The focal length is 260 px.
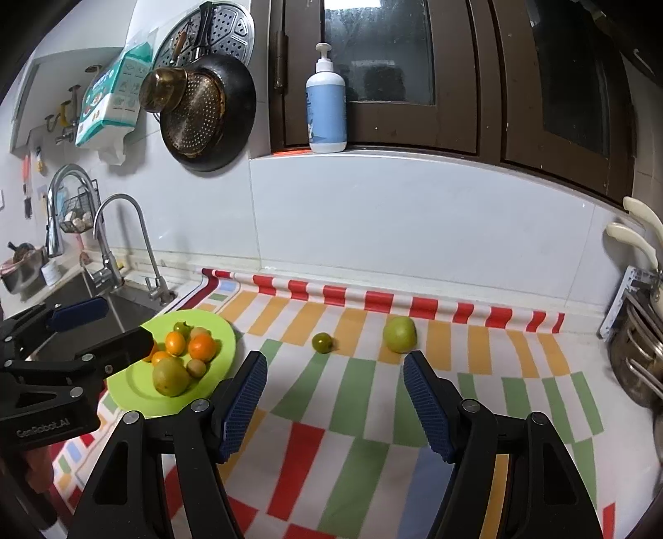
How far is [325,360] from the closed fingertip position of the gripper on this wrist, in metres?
0.210

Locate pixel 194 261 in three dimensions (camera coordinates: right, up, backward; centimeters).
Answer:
(-32.0, 5.6, -51.9)

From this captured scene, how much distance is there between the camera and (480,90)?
27.0cm

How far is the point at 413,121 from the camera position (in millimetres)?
335

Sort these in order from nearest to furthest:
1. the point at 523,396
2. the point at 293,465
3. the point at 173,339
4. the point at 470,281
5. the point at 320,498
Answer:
1. the point at 320,498
2. the point at 293,465
3. the point at 523,396
4. the point at 173,339
5. the point at 470,281

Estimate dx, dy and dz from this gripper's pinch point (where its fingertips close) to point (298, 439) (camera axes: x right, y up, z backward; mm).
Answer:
(-38, -123, -100)

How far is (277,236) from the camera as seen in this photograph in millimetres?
432

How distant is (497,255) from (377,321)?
8.68 inches

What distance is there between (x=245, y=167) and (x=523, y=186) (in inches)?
17.35

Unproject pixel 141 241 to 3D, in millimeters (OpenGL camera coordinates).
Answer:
(-542, 123, -559)

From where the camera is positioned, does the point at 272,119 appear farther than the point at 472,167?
Yes

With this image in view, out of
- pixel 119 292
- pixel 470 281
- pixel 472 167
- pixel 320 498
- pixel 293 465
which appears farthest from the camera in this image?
pixel 119 292

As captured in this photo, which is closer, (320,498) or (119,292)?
(320,498)

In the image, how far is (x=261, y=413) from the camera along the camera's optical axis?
0.255 m

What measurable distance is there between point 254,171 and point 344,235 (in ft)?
0.608

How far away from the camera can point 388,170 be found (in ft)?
1.077

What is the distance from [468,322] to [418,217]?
0.190 m

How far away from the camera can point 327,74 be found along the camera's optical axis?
0.282 m

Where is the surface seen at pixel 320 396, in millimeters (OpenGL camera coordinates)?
(-16, -130, -279)

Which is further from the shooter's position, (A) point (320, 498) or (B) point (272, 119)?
(B) point (272, 119)

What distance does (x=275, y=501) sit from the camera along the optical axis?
0.166 m

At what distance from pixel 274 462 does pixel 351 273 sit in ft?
1.013

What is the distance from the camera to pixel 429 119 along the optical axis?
1.069 feet

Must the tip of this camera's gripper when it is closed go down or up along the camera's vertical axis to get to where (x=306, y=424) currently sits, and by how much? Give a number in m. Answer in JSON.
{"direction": "down", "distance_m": 0.113}

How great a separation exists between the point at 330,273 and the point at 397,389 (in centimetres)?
22.6

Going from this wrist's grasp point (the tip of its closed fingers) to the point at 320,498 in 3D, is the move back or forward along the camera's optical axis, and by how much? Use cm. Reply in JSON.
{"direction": "forward", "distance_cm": 4.3}

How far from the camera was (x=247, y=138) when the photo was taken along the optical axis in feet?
1.140
